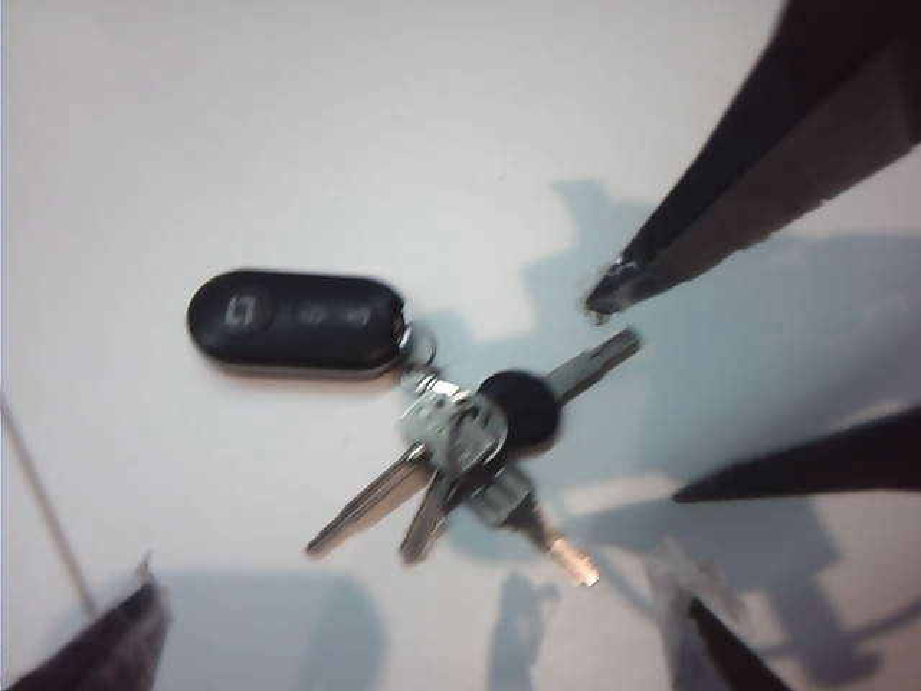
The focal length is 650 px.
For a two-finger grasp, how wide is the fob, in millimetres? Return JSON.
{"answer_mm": 31}
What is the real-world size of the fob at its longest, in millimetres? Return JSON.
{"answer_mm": 69}
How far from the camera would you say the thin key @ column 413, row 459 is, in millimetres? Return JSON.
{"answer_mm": 201}
